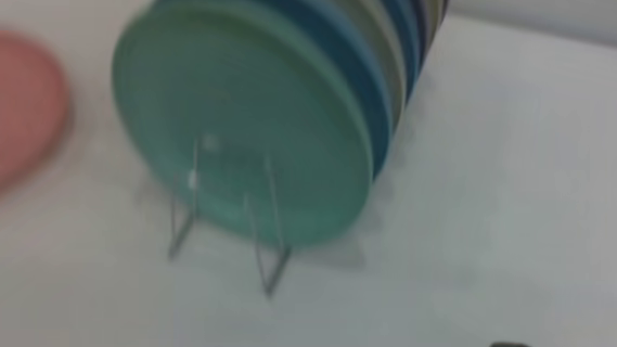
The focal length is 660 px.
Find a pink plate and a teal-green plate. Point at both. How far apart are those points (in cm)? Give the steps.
Pink plate: at (35, 95), depth ~ 60.3 cm
Teal-green plate: at (218, 75), depth ~ 43.5 cm
Difference across the image ~ 19.7 cm
Depth difference = 60.3 - 43.5 = 16.8 cm
Straight-line distance = sqrt(difference across the image**2 + depth difference**2) = sqrt(19.7**2 + 16.8**2) = 25.9 cm
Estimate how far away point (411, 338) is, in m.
0.50
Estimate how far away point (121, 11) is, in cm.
68.9
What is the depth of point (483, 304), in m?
0.52
